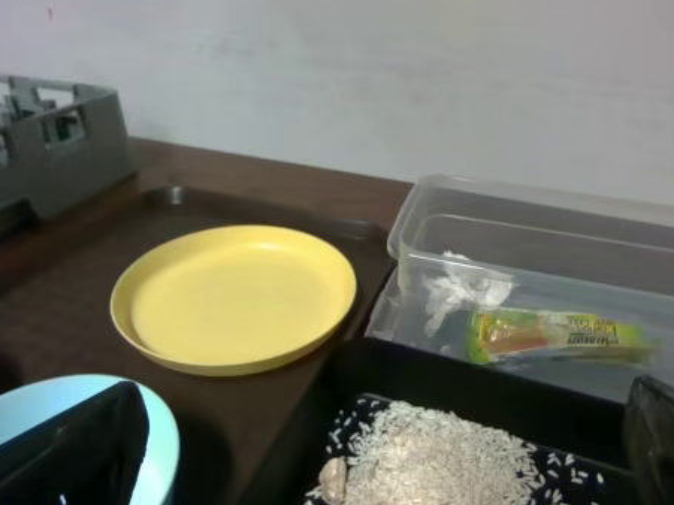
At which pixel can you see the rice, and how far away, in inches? (455, 457), 10.7 in
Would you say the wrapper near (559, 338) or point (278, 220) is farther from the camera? Point (278, 220).
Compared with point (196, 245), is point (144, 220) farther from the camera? Yes.
